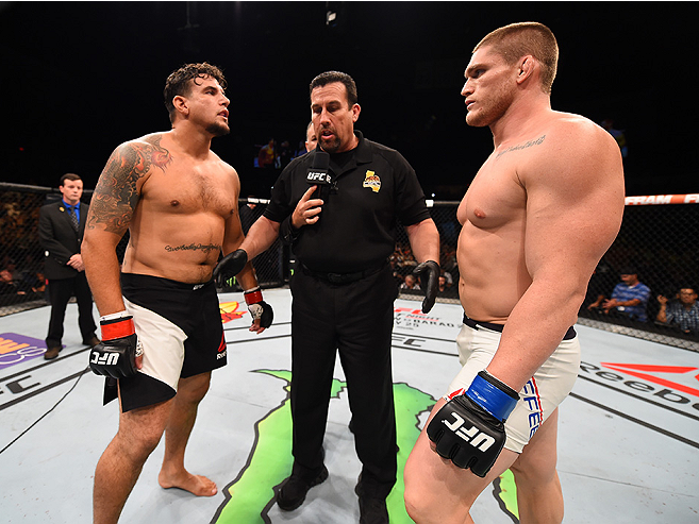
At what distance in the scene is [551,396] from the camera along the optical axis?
892 millimetres

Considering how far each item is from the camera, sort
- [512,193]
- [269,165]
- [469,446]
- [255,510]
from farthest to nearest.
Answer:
1. [269,165]
2. [255,510]
3. [512,193]
4. [469,446]

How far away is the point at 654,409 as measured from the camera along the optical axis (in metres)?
2.34

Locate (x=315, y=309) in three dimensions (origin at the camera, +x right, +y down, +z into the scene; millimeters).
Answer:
(-156, 220, 1525)

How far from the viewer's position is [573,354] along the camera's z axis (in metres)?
0.94

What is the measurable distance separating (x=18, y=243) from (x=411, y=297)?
273 inches

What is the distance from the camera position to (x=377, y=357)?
151cm

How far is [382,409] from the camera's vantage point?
60.2 inches

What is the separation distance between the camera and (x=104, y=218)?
3.93 feet

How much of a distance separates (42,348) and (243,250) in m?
2.98

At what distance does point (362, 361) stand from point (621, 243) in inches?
325

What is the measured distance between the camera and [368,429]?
151cm

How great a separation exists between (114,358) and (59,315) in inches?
107

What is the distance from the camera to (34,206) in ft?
21.0

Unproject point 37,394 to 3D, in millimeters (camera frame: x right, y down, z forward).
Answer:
(-2190, 935, 2321)

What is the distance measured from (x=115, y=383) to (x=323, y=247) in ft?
3.29

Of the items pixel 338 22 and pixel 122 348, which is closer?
pixel 122 348

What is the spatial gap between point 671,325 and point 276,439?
16.2ft

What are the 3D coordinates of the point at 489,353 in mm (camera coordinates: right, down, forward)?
(396, 258, 937)

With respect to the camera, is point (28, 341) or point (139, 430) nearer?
point (139, 430)

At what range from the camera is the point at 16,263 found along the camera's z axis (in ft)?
17.9

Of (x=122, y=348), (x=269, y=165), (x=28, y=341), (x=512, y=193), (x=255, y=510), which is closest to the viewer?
(x=512, y=193)

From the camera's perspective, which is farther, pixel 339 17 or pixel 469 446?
pixel 339 17
